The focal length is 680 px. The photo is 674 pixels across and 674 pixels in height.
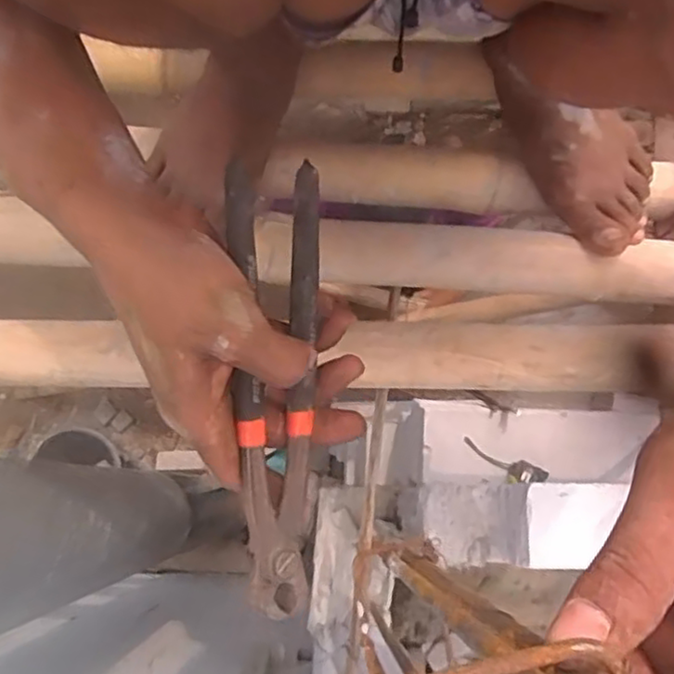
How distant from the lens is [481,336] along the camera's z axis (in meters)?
0.559

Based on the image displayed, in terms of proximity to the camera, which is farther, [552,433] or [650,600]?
[552,433]

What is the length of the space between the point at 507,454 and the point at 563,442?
13.2 cm

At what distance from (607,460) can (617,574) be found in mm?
1524

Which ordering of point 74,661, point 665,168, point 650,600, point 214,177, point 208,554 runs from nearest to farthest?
1. point 650,600
2. point 214,177
3. point 665,168
4. point 74,661
5. point 208,554

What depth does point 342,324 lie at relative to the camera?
0.345m

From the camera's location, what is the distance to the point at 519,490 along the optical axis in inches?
24.90

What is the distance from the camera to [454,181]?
0.604 metres

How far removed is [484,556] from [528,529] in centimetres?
8.5

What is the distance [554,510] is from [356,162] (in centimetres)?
35.4

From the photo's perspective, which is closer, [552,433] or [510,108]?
[510,108]

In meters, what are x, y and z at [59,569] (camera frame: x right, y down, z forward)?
(-0.290, 0.243, 0.708)

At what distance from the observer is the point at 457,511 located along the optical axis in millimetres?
674

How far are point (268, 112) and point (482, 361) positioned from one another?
26.7 centimetres

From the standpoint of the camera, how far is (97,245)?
28.5 cm

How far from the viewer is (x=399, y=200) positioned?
615 mm

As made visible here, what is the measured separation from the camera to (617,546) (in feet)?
0.619

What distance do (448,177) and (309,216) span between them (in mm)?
297

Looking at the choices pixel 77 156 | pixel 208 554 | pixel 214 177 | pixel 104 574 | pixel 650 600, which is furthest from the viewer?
pixel 208 554

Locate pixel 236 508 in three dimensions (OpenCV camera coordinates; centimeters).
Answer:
(-35.5, 60.4, 238.3)

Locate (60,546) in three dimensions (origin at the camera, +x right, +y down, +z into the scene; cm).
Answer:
(-29.4, 22.3, 72.0)

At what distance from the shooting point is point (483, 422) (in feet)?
5.240

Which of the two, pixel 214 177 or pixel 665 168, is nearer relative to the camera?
pixel 214 177
